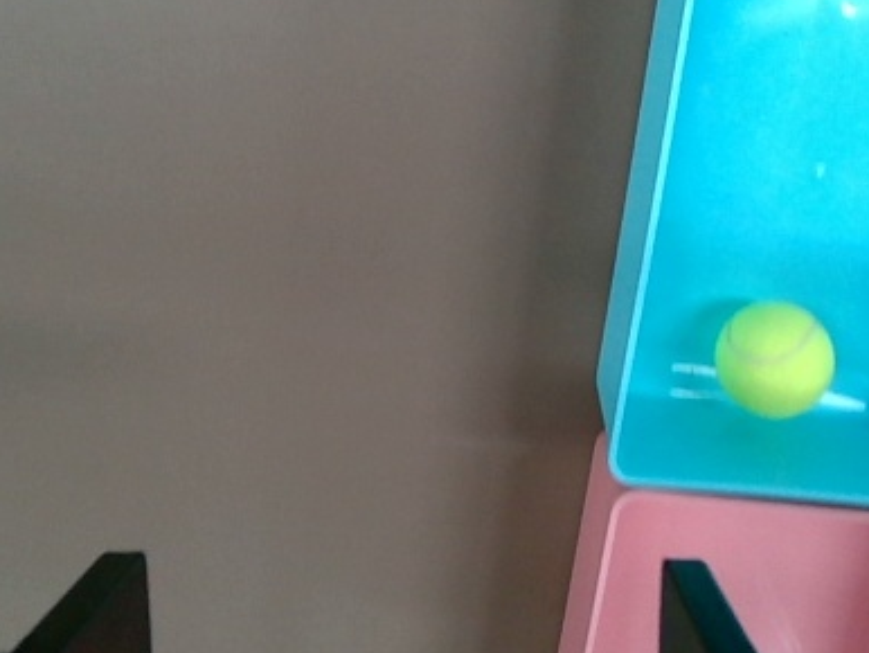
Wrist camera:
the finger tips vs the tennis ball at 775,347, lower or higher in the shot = Lower.
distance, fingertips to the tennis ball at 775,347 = 36.4 centimeters.
